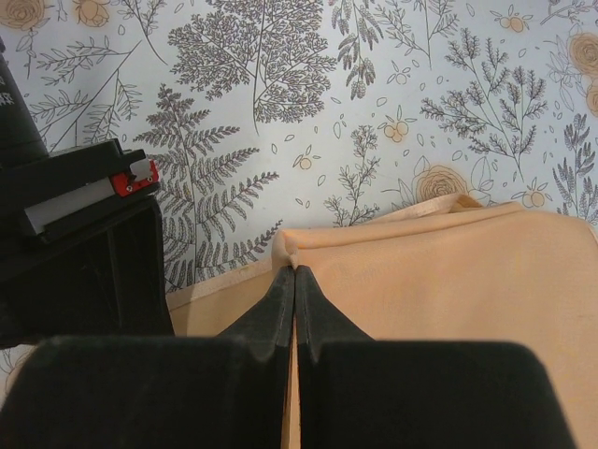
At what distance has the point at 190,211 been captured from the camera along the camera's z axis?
0.692 ft

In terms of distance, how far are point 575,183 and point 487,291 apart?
0.361ft

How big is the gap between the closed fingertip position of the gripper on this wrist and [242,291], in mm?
67

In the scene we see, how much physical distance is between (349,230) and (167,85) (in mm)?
142

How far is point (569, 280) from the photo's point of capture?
24.0 centimetres

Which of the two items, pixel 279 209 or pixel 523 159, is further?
pixel 523 159

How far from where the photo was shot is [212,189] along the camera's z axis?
0.708 ft

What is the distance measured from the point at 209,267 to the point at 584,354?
0.24m

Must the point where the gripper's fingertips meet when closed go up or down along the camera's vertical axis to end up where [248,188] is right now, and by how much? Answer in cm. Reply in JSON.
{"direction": "up", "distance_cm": 4.3}

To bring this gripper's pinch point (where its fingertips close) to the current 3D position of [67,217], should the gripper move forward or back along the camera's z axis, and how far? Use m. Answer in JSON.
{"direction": "back", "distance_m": 0.042}

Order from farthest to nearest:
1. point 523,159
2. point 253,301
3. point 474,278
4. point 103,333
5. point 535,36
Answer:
point 535,36, point 523,159, point 474,278, point 253,301, point 103,333

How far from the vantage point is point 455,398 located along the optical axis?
3.0 cm

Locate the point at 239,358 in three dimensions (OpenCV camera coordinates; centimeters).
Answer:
(-0.6, 1.2, 3.5)

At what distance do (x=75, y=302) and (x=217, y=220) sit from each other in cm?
9.5

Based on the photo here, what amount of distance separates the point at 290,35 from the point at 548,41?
20.2 centimetres

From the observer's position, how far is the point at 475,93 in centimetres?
26.0

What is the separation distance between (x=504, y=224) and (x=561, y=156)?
7.8 centimetres

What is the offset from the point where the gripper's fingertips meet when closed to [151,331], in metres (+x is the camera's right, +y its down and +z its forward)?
(-0.064, 0.027, 0.014)

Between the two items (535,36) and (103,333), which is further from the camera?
(535,36)

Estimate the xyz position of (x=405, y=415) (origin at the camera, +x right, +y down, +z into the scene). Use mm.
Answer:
(9, 15, 29)

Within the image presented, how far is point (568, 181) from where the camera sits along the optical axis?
0.26 metres

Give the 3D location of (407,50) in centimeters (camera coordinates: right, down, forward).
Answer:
(7.7, -12.5, 25.7)

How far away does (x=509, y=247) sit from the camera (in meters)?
0.24

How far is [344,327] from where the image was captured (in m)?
0.09

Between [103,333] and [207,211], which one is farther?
[207,211]

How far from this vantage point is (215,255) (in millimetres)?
209

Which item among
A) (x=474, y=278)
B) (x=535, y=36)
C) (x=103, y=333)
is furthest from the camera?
(x=535, y=36)
